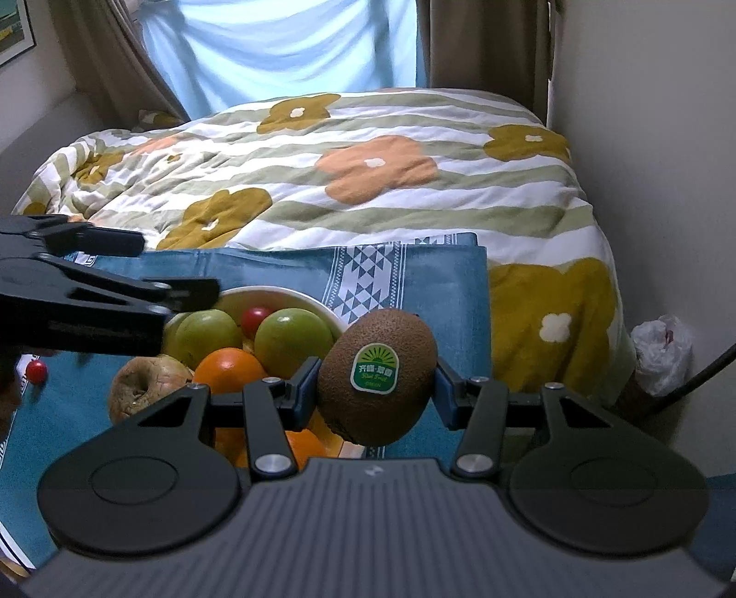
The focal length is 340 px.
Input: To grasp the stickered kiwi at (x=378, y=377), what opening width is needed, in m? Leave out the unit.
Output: 0.04
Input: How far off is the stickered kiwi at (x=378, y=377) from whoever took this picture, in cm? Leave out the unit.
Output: 12
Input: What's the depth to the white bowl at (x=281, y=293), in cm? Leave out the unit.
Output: 27
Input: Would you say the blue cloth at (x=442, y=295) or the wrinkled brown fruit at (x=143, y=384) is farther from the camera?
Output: blue cloth
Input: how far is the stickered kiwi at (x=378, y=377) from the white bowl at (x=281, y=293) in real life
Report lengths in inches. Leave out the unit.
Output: 7
